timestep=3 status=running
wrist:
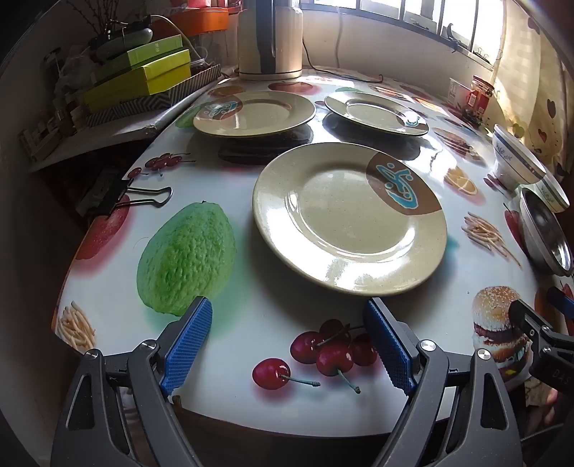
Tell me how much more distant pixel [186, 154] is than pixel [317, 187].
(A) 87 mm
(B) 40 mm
(B) 40 mm

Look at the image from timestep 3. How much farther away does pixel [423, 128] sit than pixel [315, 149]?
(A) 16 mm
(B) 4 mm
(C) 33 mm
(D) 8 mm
(C) 33 mm

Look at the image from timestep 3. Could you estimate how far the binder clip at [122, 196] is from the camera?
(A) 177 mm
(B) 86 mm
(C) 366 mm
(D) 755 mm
(A) 177 mm

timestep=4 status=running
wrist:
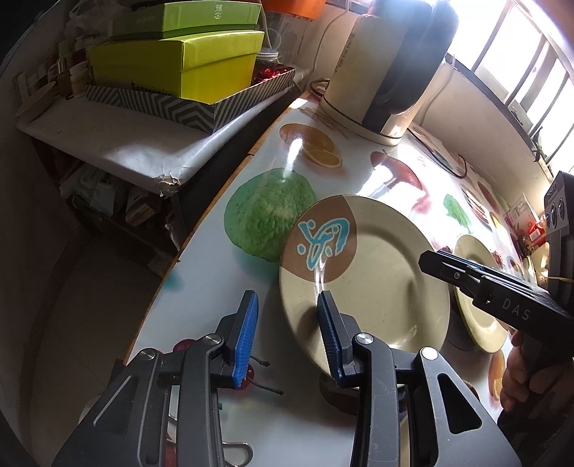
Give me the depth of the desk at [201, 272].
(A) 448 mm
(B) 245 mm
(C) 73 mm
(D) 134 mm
(D) 134 mm

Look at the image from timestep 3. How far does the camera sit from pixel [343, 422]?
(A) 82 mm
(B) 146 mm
(A) 82 mm

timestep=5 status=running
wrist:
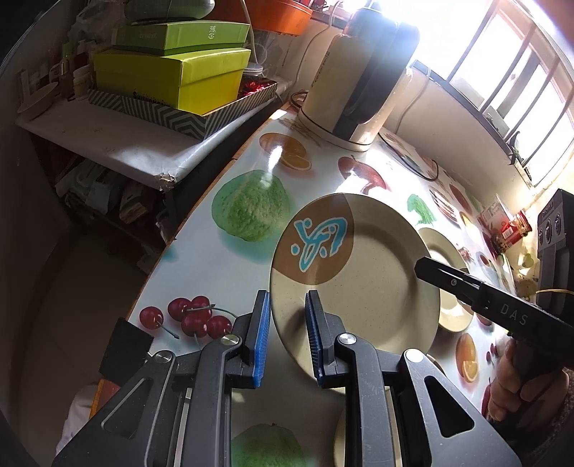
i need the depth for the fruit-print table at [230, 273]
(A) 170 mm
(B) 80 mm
(A) 170 mm

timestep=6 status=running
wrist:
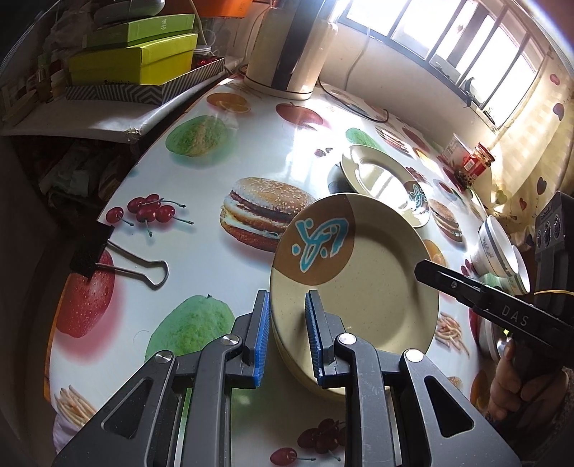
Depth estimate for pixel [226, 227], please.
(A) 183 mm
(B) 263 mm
(A) 183 mm

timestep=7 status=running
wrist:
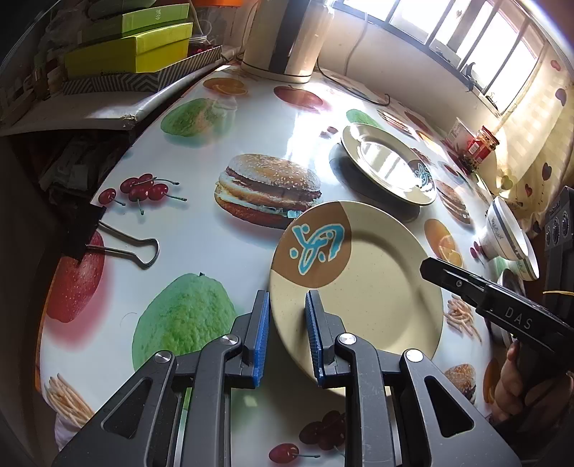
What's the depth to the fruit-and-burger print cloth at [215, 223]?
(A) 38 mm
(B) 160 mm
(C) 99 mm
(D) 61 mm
(B) 160 mm

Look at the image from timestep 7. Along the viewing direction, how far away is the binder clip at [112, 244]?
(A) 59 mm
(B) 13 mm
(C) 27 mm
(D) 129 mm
(D) 129 mm

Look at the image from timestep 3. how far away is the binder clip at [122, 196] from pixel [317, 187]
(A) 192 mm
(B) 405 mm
(A) 192 mm

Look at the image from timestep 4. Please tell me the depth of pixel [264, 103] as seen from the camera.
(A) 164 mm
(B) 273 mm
(B) 273 mm

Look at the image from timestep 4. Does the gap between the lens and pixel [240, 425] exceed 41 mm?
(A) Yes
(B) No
(A) Yes

